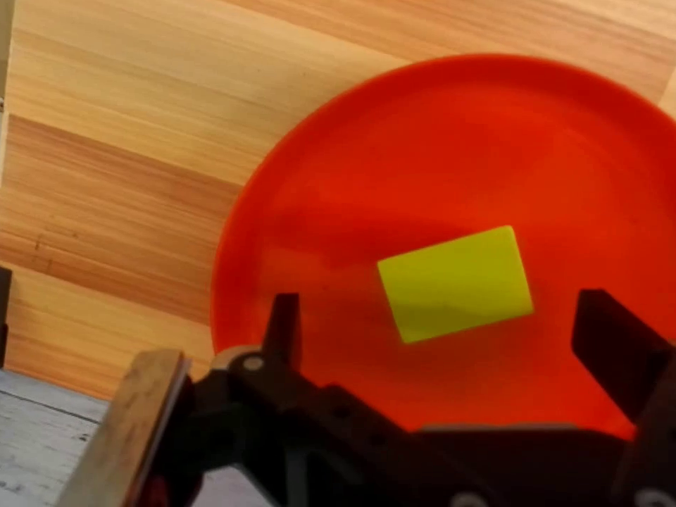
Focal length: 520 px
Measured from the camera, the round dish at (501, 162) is 18.6 centimeters away.
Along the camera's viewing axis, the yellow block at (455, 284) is 18.5 centimeters out.
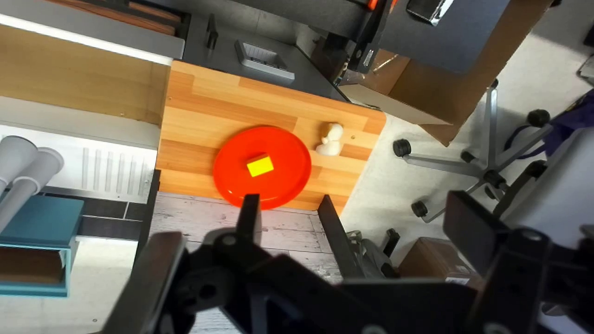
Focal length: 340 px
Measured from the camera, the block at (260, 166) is 62.1 centimeters away.
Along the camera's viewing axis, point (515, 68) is 135.0 centimeters out.
